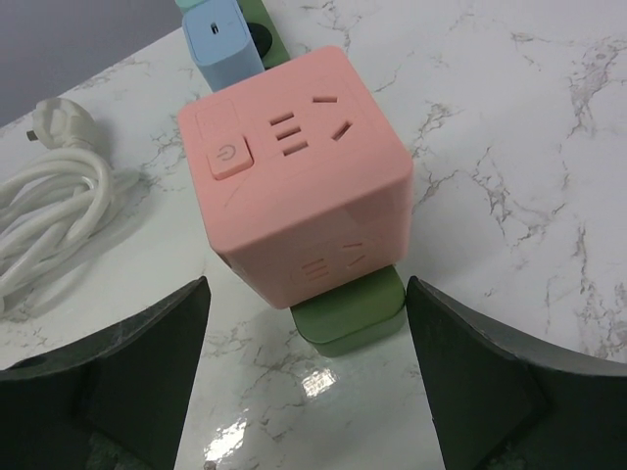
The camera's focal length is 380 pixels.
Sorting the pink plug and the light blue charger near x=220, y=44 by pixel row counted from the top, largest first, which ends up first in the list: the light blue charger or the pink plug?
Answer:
the pink plug
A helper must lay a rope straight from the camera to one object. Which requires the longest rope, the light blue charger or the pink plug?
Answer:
the light blue charger
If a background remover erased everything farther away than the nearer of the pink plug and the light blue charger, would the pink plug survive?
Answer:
yes
